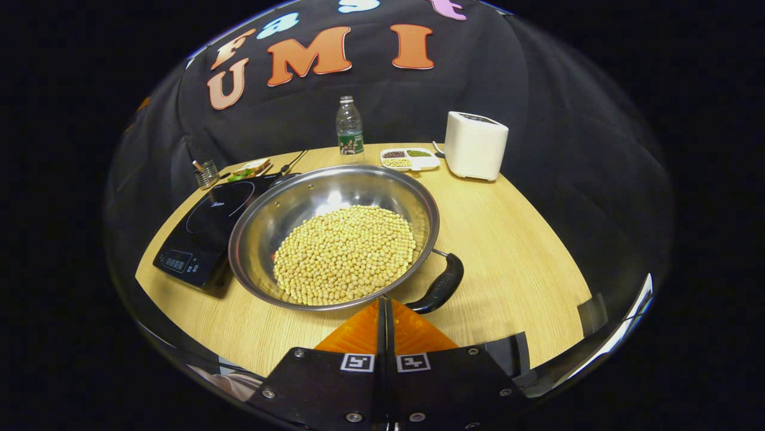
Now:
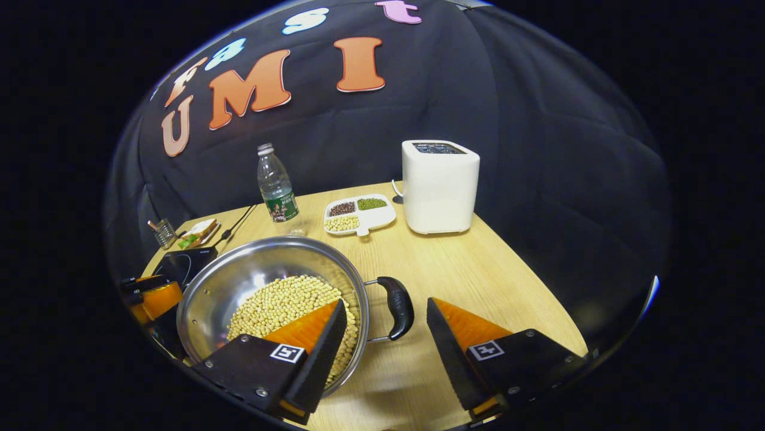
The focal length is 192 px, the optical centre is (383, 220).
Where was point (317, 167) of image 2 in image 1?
[369, 125]
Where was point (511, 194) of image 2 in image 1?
[532, 172]
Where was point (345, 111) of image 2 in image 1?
[398, 83]
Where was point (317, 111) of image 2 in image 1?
[373, 79]
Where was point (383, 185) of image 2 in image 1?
[426, 144]
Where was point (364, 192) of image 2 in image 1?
[410, 146]
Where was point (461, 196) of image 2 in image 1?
[493, 153]
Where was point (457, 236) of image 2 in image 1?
[487, 184]
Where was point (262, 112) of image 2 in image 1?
[323, 75]
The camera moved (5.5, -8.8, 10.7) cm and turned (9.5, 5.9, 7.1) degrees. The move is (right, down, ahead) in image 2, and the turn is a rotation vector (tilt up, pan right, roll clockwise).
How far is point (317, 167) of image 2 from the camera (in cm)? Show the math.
Match in image 1: (369, 125)
Lens distortion: too large to triangulate
Depth by eye ~ 61.5 cm
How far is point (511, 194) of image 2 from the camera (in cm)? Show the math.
Match in image 1: (532, 172)
Lens distortion: too large to triangulate
Depth by eye ~ 61.8 cm
